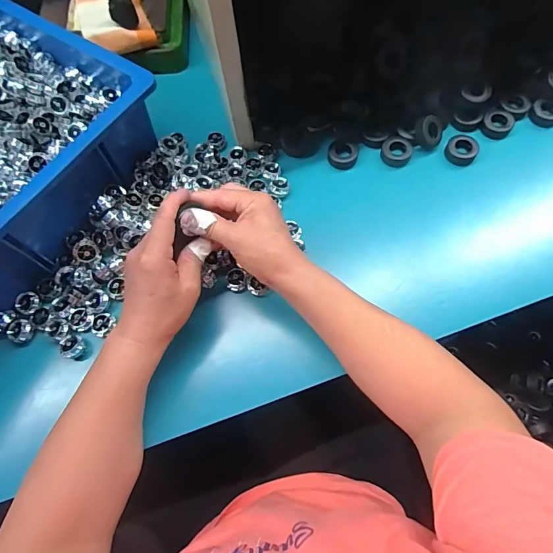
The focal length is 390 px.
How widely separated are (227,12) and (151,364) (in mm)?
322

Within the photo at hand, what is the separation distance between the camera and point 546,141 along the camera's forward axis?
0.501m

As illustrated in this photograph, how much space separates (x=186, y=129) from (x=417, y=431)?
551 millimetres

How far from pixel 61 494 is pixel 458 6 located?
0.649 metres

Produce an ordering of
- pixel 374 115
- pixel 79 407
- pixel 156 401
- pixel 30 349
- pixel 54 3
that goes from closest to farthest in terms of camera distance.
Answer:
1. pixel 79 407
2. pixel 156 401
3. pixel 30 349
4. pixel 374 115
5. pixel 54 3

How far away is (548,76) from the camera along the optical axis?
0.494m

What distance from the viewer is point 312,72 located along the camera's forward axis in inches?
19.04

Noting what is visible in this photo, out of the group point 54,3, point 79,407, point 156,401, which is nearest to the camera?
point 79,407

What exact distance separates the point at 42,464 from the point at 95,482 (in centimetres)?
4.8

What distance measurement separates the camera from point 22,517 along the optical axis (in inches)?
12.47

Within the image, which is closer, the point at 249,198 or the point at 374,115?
the point at 249,198

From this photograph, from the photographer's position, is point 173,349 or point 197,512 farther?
point 197,512

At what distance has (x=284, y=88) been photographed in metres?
0.487

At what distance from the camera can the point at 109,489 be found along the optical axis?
1.133ft

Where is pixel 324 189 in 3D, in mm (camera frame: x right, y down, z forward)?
(61, -110, 492)

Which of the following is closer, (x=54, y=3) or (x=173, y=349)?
(x=173, y=349)

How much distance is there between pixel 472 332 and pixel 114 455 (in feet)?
1.860

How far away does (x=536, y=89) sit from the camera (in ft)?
1.651

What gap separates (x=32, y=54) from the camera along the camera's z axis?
1.579ft

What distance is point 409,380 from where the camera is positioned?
0.341 meters

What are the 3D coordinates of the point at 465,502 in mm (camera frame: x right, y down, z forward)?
(123, 148, 254)

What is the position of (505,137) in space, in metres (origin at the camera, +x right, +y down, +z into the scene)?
(0.294, -0.179, 0.498)
